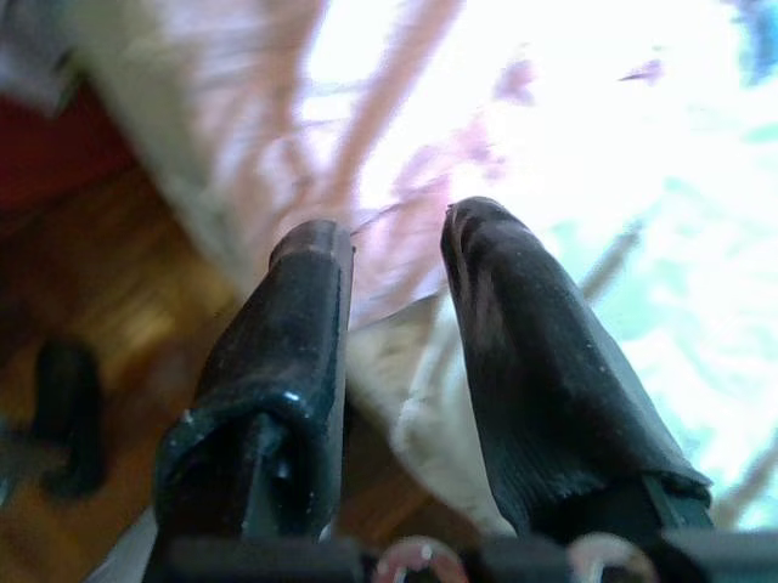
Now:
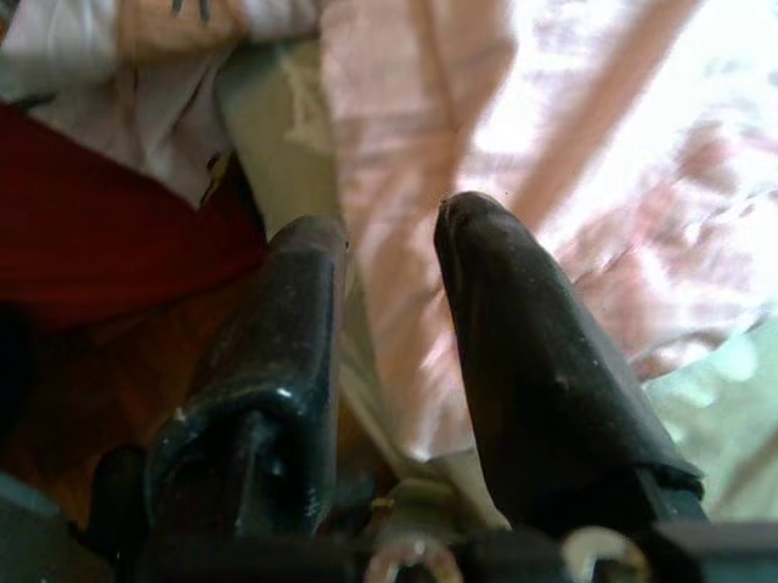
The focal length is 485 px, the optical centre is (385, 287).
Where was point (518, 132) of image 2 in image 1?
[347, 56]
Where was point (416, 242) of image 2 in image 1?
[267, 164]
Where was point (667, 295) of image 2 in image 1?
hidden
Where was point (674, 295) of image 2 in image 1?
hidden
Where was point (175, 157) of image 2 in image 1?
[14, 59]
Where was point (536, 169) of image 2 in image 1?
[367, 92]
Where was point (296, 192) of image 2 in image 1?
[151, 108]
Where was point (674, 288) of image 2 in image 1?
hidden
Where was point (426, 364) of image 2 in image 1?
hidden
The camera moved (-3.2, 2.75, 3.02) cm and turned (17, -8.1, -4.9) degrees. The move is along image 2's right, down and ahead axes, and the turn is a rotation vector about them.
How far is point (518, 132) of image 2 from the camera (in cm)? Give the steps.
Match in image 1: (347, 56)
Lens distortion: small
Corrected for the turn = (347, 56) rotated by (-17, 8.1, 4.9) degrees = (429, 215)
Shift in x = 429 - 518 = -89 px
Pixels from centre = 429 - 385 = 44 px
Depth = (focal length × move right - pixels from centre × move ahead) / shift = (485 × (-3.2) - 44 × 3.02) / (-89) = (-1552 - 132.88) / (-89) = -1684.88 / (-89) = 18.9 cm
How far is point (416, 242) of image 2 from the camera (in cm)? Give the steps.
Match in image 1: (267, 164)
Lens distortion: small
Corrected for the turn = (267, 164) rotated by (-17, 8.1, 4.9) degrees = (345, 305)
Shift in x = 345 - 416 = -71 px
Pixels from centre = 345 - 385 = -40 px
Depth = (focal length × move right - pixels from centre × move ahead) / shift = (485 × (-3.2) - (-40) × 3.02) / (-71) = (-1552 - (-120.8)) / (-71) = -1431.2 / (-71) = 20.2 cm
